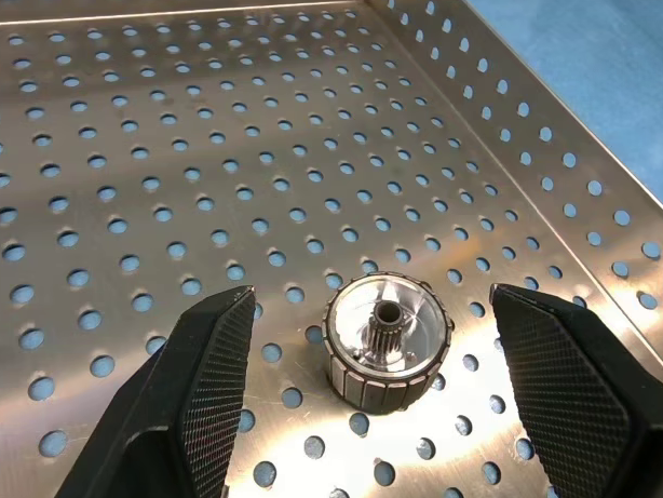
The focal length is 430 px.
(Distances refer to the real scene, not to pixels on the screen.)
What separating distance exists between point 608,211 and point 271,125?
6.64 inches

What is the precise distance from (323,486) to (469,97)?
0.213 metres

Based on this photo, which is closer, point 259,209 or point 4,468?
point 4,468

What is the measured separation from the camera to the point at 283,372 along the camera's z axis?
161mm

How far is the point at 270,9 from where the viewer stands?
0.273 metres

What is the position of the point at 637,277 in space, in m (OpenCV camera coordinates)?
(0.139, 0.013, 0.195)

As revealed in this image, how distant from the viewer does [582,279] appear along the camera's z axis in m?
0.207

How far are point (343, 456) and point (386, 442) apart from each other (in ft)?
0.054

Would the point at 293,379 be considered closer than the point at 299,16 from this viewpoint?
Yes

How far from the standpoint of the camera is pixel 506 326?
0.099m

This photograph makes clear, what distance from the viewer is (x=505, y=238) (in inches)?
8.33

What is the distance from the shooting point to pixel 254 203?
0.199 metres

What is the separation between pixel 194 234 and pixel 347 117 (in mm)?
110

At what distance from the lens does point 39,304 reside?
0.515 feet

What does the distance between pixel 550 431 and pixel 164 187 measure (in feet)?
0.576

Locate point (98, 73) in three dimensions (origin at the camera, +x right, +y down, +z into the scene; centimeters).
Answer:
(-12.3, -9.2, 22.0)

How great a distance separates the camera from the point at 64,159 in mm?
191

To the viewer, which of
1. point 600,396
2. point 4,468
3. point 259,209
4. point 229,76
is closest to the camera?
point 600,396

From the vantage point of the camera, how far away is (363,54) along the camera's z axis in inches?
10.48

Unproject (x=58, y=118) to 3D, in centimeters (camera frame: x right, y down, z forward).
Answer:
(-13.2, -6.3, 20.1)

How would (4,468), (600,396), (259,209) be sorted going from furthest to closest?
(259,209), (4,468), (600,396)

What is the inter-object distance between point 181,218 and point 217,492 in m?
0.138

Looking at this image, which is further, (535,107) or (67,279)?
(535,107)
